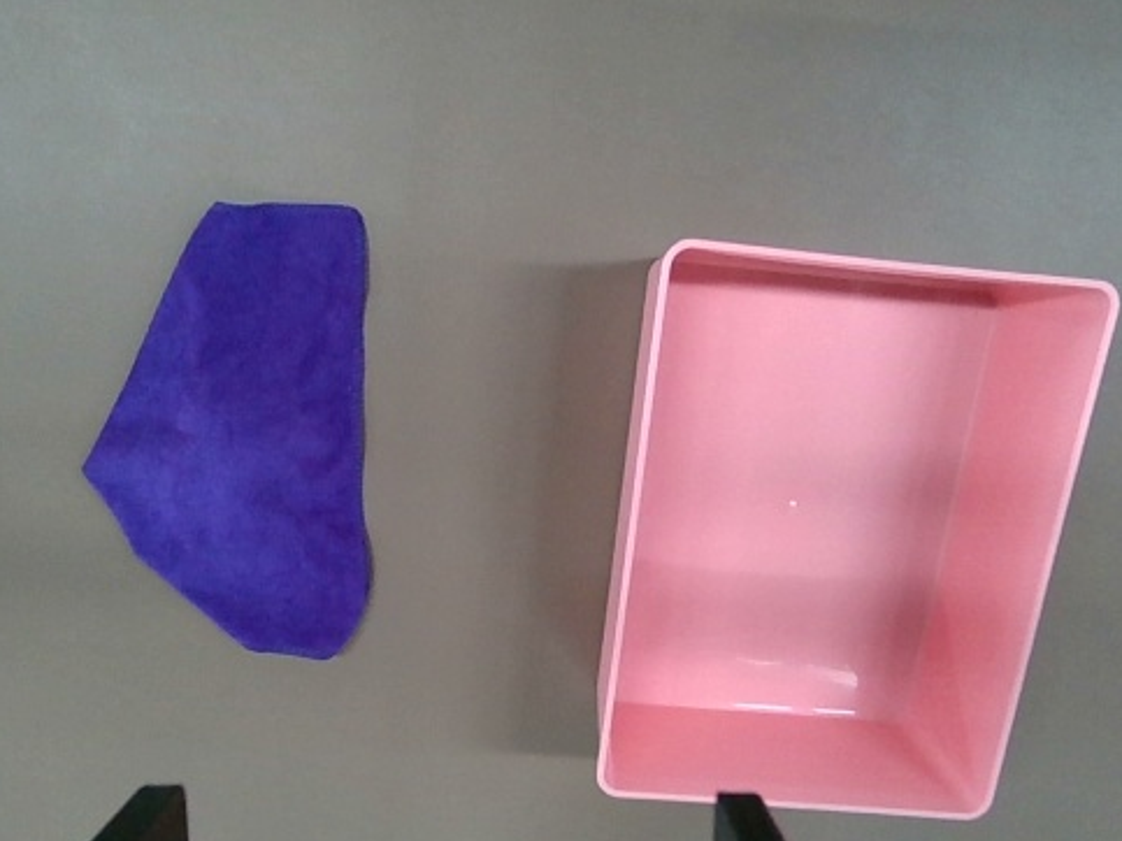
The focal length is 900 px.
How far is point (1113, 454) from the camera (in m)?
0.582
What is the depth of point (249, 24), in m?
0.512
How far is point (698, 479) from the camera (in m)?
0.582
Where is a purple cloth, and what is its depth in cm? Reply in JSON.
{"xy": [226, 456], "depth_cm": 57.1}
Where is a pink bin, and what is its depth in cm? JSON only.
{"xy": [856, 437], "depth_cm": 57.5}
